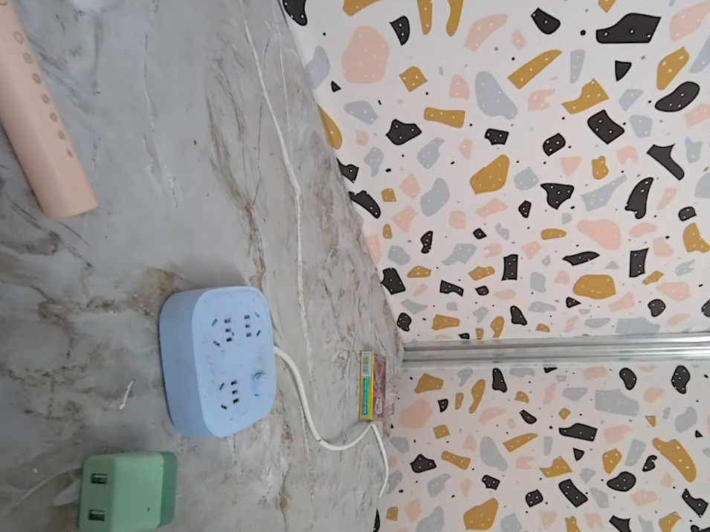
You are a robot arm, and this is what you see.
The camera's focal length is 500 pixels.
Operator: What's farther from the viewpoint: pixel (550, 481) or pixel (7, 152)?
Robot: pixel (550, 481)
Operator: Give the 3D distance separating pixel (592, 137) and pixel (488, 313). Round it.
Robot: 33 centimetres
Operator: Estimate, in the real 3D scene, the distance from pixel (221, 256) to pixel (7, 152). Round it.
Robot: 16 centimetres
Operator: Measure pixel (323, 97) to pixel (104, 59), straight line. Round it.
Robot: 35 centimetres
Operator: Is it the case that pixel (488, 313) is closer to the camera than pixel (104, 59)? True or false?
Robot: false
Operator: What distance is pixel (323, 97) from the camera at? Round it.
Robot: 65 centimetres
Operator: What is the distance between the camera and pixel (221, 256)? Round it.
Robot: 41 centimetres
